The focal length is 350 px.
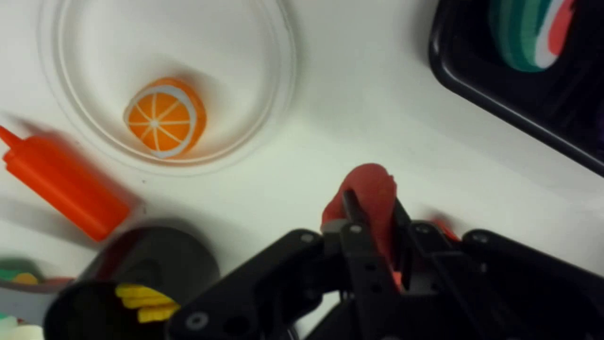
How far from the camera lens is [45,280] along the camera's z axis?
1.092 ft

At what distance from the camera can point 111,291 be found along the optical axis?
33.7 cm

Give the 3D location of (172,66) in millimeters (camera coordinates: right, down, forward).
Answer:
(-100, -80, 265)

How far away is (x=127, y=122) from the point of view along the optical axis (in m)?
0.235

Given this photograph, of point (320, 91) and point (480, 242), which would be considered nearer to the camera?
point (480, 242)

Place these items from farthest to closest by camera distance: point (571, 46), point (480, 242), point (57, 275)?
point (57, 275) → point (571, 46) → point (480, 242)

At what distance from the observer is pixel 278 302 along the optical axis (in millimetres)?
106

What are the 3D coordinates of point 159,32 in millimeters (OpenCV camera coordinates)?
(-106, -102, 256)

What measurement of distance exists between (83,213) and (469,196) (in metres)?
0.329

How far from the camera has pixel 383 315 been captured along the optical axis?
78 mm

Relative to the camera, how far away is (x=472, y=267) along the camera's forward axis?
97 mm

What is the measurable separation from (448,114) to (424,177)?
0.191ft

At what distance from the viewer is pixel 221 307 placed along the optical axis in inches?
3.51

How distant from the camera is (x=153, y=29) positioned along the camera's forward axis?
10.01 inches

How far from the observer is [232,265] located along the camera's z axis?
1.102 ft

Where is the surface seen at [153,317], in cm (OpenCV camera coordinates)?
(-14.7, 14.3, 33.8)

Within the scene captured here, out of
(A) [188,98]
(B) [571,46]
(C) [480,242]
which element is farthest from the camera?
(B) [571,46]

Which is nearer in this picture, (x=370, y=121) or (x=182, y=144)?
(x=182, y=144)

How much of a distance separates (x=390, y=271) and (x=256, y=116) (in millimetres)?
206

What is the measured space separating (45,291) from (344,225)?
0.918 feet

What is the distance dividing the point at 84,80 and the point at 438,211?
1.042ft

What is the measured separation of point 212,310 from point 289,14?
0.225m

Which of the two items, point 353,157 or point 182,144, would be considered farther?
point 353,157
